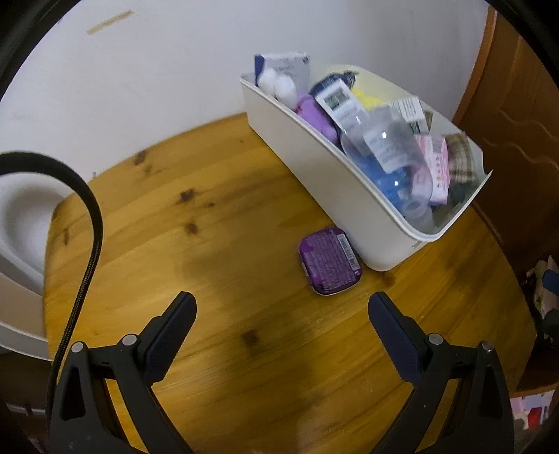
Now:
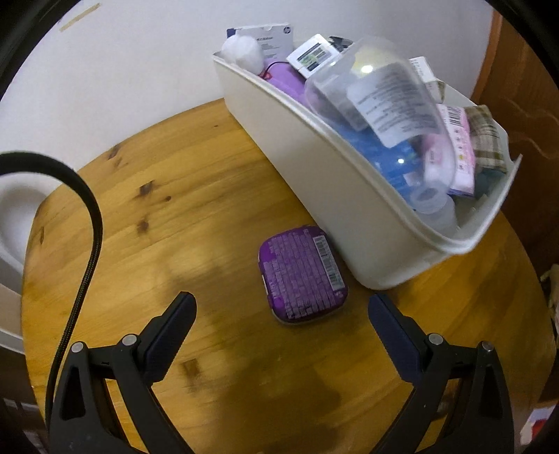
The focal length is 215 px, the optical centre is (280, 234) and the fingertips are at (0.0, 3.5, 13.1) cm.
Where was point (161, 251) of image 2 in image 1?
[213, 248]
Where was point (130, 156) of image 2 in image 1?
[161, 164]
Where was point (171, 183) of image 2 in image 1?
[211, 191]
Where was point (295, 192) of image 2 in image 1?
[318, 202]
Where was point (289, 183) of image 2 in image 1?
[312, 194]
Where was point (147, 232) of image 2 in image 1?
[196, 232]
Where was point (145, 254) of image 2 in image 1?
[197, 251]
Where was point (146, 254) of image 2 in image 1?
[198, 251]
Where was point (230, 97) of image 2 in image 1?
[257, 118]
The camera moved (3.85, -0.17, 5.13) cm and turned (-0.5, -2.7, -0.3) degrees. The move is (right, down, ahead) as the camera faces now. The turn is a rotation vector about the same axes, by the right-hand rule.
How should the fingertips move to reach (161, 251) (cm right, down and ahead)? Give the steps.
Same point in image 1: (213, 248)
Lens distortion: too large to triangulate
Depth by eye ≈ 15.0 cm
Right of the camera ≈ -9.3 cm
Down from the camera ≈ 1.3 cm
Offset = (right, down, depth) - fingertips = (-9.3, 1.3, 15.0) - (0.0, 3.5, 13.1) = (-9.3, -2.2, 1.9) cm
Would the fingertips close on that exact spot? no
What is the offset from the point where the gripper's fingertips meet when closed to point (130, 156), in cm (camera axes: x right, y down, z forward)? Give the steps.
Same point in image 1: (161, 164)
Lens distortion: too large to triangulate
Depth by eye ≈ 21.3 cm
Right of the camera ≈ -19.3 cm
Down from the camera ≈ -10.1 cm
Offset = (right, down, depth) - fingertips = (-19.3, -10.1, 21.3) - (0.0, 3.5, 13.1) = (-19.3, -13.6, 8.2) cm
Would the fingertips close on that exact spot? no
